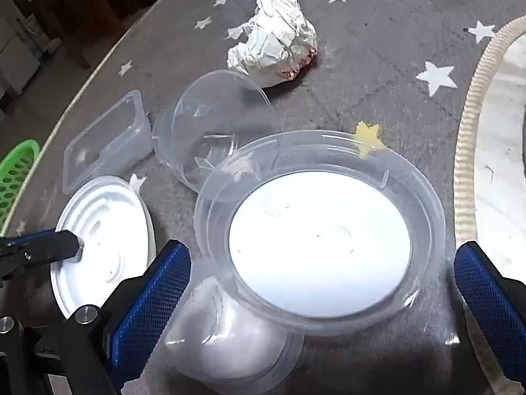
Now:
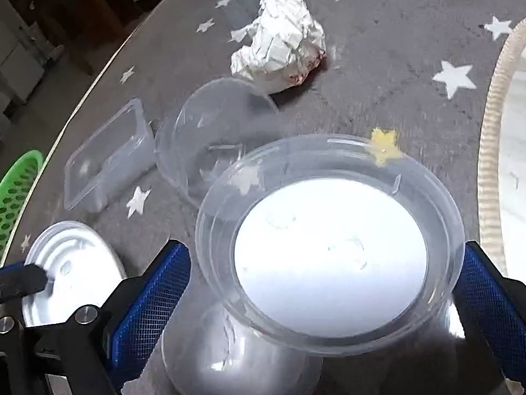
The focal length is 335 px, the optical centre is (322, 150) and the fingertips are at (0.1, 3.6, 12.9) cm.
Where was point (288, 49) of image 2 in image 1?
[281, 46]
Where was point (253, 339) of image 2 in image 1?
[242, 312]
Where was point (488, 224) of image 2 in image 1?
[463, 212]
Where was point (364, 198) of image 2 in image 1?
[353, 191]
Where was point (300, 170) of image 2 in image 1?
[292, 163]
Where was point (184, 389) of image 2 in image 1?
[173, 360]
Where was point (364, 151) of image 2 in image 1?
[353, 146]
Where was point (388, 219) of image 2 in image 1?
[375, 211]
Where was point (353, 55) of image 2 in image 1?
[342, 54]
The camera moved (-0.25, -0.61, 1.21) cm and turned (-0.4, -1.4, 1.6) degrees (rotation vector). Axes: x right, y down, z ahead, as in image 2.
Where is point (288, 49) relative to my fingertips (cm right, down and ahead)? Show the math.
Same point in image 1: (281, 46)
Lens distortion: small
With the camera's turn undone = (281, 46) rotated by (0.4, 1.4, -1.6) degrees = (286, 45)
Shift in y = 45 - 49 = -4 px, too small to triangulate
Estimated depth ~ 17.7 cm
Right of the camera ~ -1.9 cm
Down from the camera ~ -5.5 cm
From the fingertips = (right, down, depth) - fingertips = (-1.9, -5.5, 17.7) - (0.1, 3.6, 12.9) = (-2.0, -9.1, 4.8) cm
Between the fingers? no
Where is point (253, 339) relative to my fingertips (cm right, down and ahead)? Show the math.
Same point in image 1: (242, 312)
Lens distortion: too large to triangulate
Estimated depth ~ 12.4 cm
Right of the camera ~ -2.9 cm
Down from the camera ~ 8.1 cm
From the fingertips = (right, down, depth) - fingertips = (-2.9, 8.1, 12.4) - (0.1, 3.6, 12.9) = (-3.0, 4.5, -0.5) cm
Between the fingers? no
